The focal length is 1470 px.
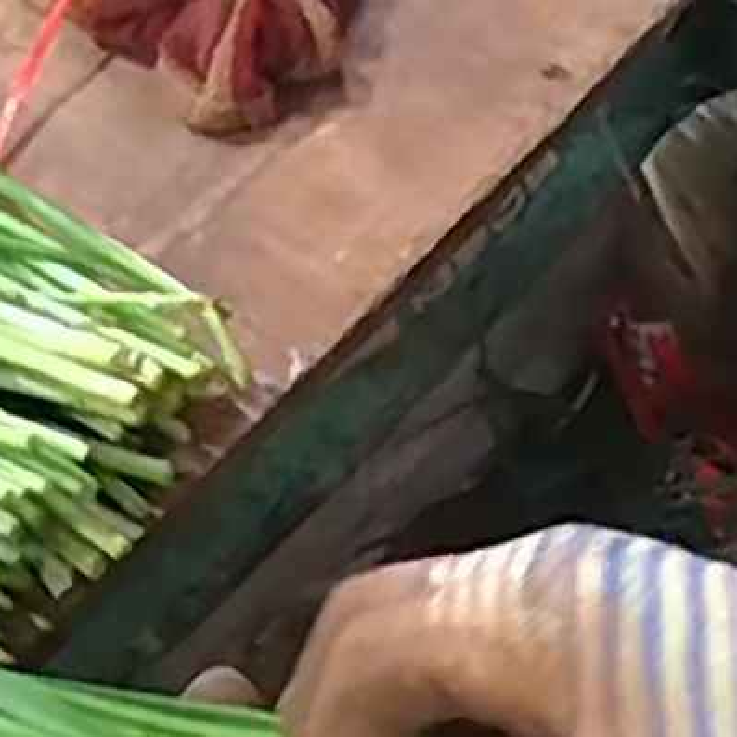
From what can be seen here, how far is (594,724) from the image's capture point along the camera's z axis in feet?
0.878

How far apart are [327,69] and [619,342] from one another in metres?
0.416

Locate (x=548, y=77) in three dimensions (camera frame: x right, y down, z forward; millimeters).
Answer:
(63, -102, 519)

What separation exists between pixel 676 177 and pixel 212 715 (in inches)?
22.54

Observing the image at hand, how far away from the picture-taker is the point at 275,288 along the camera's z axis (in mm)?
464

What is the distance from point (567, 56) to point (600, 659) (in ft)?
1.007

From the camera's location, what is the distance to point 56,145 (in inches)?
20.20

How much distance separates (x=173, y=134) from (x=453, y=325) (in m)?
0.176

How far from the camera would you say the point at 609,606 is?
268mm

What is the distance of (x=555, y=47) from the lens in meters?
0.529

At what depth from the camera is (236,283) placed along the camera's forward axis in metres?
0.466

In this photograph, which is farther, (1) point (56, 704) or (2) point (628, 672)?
(1) point (56, 704)

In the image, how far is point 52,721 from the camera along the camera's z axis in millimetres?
350

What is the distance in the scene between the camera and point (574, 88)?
1.682 ft

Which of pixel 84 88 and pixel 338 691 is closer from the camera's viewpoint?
pixel 338 691

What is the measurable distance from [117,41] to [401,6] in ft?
0.344

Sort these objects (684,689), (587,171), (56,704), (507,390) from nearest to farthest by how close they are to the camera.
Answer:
(684,689) < (56,704) < (587,171) < (507,390)

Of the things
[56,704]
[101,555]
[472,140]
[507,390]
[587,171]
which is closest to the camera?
[56,704]

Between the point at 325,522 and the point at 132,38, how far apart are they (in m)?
0.302

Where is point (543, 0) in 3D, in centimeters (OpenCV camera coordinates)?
(6.4, -13.5, 54.3)

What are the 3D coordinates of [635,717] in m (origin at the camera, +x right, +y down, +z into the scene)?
(0.049, 0.064, 0.267)

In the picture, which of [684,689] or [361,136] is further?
[361,136]

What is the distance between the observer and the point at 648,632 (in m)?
0.269
